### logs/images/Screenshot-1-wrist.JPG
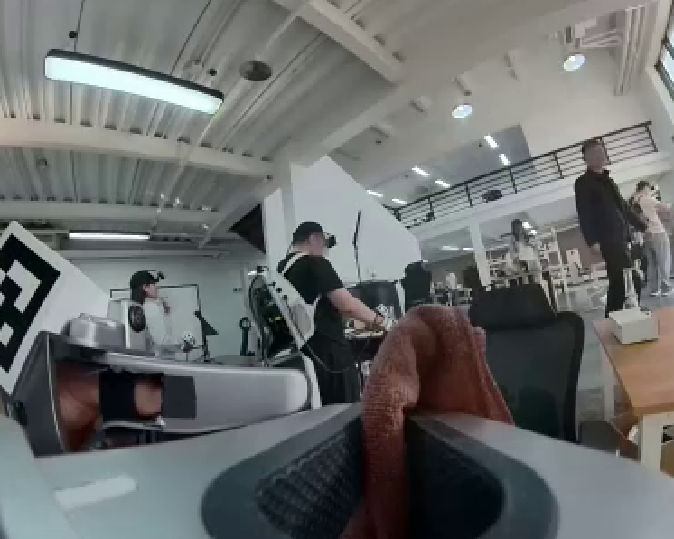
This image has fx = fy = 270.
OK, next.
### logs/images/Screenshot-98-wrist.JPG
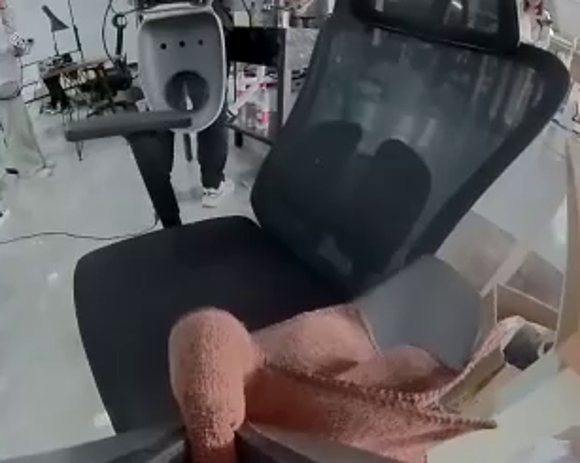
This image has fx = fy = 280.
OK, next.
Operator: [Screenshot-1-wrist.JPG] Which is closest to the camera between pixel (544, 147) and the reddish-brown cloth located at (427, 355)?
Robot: The reddish-brown cloth located at (427, 355)
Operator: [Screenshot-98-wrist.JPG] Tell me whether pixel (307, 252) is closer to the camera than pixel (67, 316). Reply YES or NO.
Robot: YES
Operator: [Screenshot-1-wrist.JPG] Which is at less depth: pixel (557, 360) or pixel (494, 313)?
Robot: Pixel (557, 360)
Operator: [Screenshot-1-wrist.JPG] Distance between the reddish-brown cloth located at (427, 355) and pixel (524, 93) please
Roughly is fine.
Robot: Around 24 ft
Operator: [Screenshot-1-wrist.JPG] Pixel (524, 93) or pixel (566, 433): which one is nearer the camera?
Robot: Pixel (566, 433)
